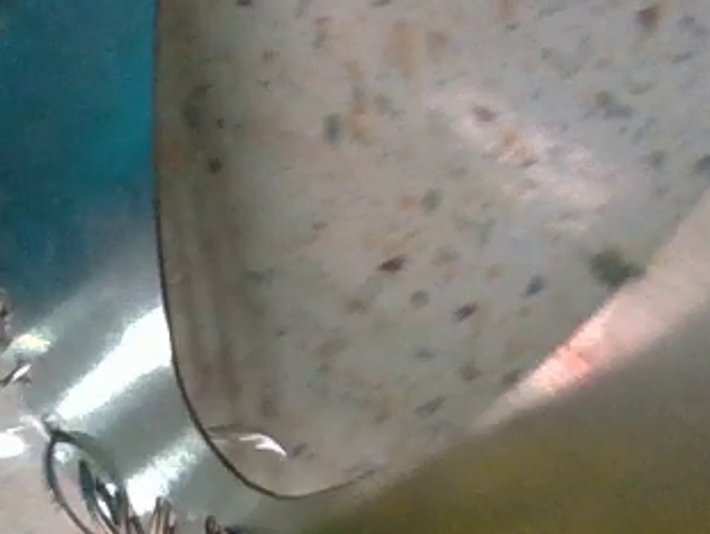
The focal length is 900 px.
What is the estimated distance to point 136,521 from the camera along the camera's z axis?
0.412 feet

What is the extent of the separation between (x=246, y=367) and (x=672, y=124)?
0.203 ft

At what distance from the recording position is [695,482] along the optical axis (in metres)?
0.083

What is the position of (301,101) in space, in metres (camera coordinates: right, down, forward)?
(-0.006, -0.017, 0.096)

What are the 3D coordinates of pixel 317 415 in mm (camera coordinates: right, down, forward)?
(-5, 18, 111)

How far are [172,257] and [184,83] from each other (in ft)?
0.080

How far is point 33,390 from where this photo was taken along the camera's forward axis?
0.423ft

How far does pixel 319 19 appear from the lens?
0.091 meters

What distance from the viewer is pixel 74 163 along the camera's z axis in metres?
0.108

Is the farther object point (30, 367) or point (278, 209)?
point (30, 367)

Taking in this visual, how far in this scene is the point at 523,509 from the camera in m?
0.095

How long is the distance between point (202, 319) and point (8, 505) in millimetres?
95

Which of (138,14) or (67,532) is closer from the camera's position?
(138,14)

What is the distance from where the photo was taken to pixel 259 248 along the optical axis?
0.352 ft

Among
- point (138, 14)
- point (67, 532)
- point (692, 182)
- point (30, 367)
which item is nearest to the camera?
point (692, 182)

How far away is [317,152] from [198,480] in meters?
0.048

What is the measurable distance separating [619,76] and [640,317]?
2.1 centimetres

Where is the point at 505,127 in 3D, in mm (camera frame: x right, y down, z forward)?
(13, -12, 83)

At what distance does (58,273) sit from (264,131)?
38mm

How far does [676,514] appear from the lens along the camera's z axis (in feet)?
0.277

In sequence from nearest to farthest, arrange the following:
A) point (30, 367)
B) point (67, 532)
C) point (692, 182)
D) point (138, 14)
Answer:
point (692, 182), point (138, 14), point (30, 367), point (67, 532)

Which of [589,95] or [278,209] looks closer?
[589,95]

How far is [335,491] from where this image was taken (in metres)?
0.110
